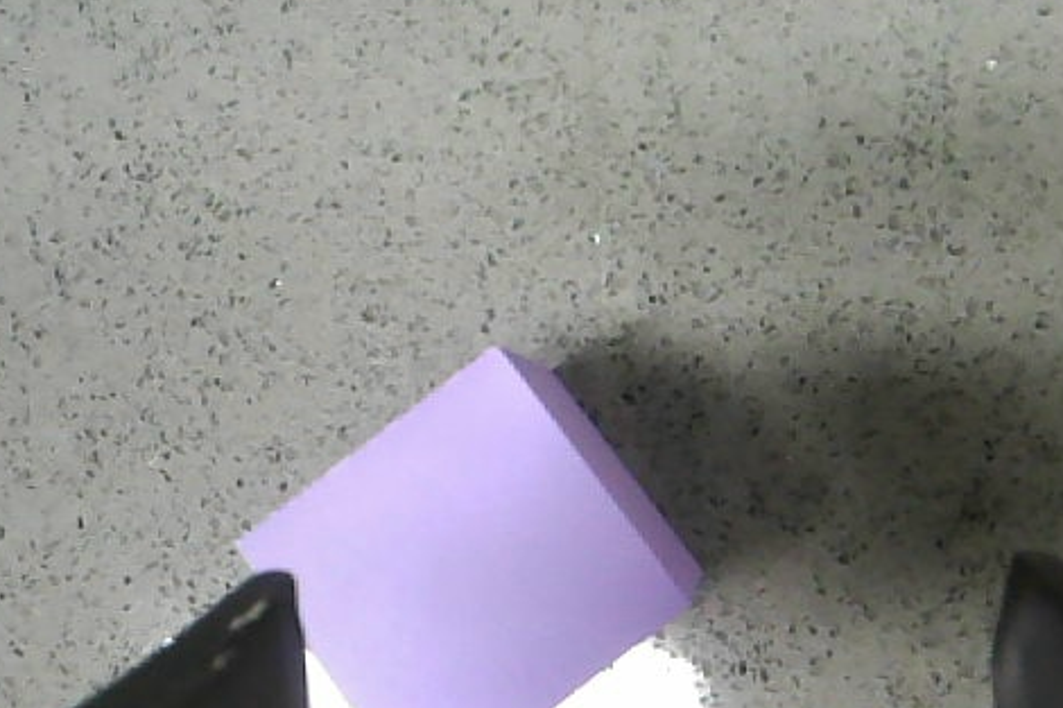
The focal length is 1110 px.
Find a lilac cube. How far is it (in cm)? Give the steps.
Location: (482, 555)
Edge pixels: (373, 440), (566, 696)
Size in the image = sqrt((566 - 373)^2 + (696 - 440)^2) = 321 px
Real size: about 5.7 cm
Depth = focal length * real size / size in the image = 1110 * 5.7 / 321 = 19.7 cm
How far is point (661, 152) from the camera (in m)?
0.27
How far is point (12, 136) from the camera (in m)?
0.28
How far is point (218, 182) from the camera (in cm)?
27.5
